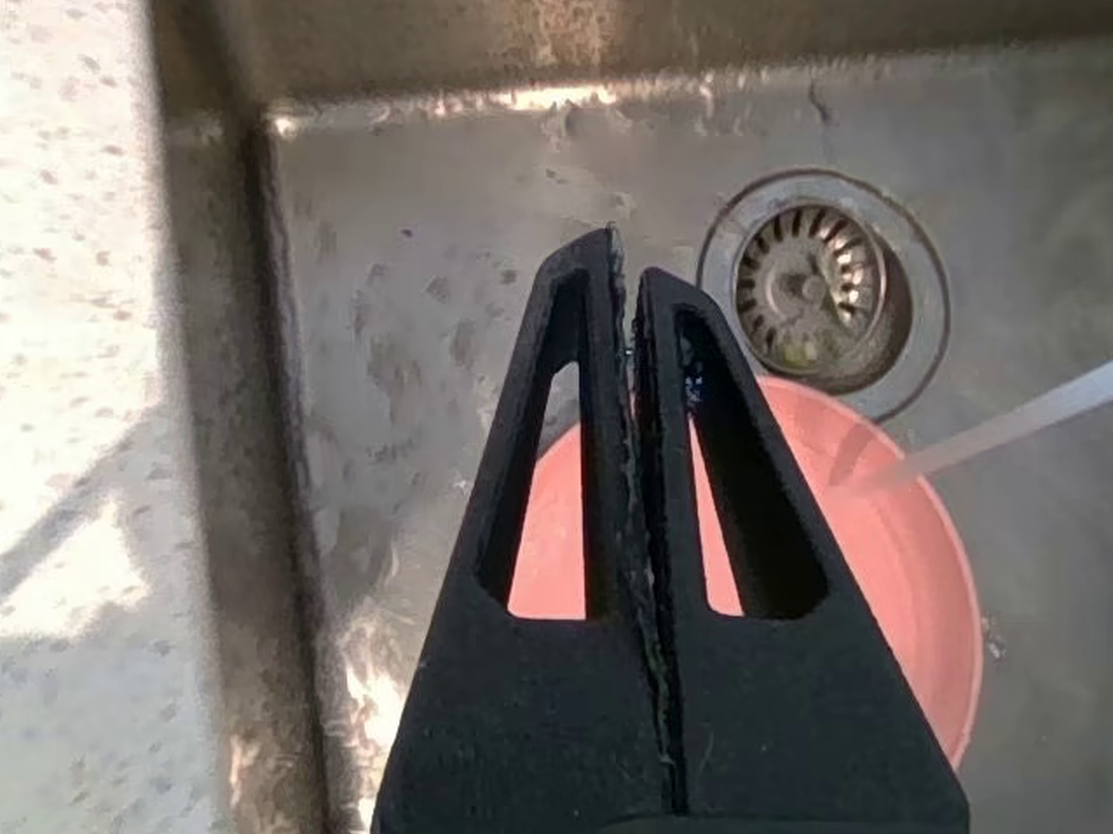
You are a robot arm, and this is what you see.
Prompt: If a hook dragged the drain horizontally until it reached the nearer side edge of the picture, would it move left or right?
Response: right

Prompt: If the drain were knocked straight sideways toward the closer of the photo's left and right edges, which edge would it head for, right or left?
Response: right

